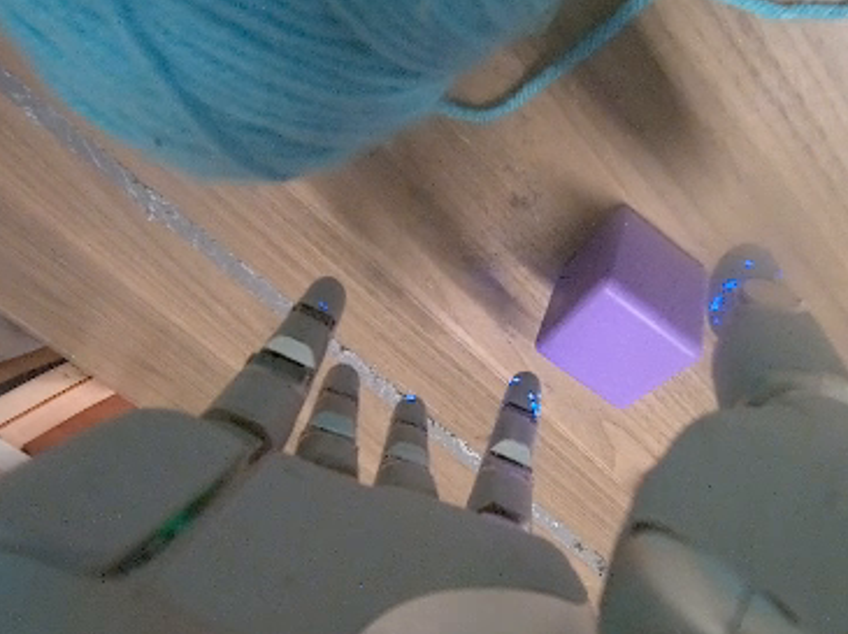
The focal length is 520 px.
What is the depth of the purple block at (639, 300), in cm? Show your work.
Actual span ≈ 5.3 cm
Opposite edges: (579, 379), (680, 248)
Span in the image = sqrt((680 - 579)^2 + (379 - 248)^2) = 165 px
Distance = focal length * actual span / span in the image = 520 * 5.3 / 165 = 16.7 cm
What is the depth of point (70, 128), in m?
0.24
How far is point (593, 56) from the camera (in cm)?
15.2
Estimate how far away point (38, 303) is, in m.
0.37
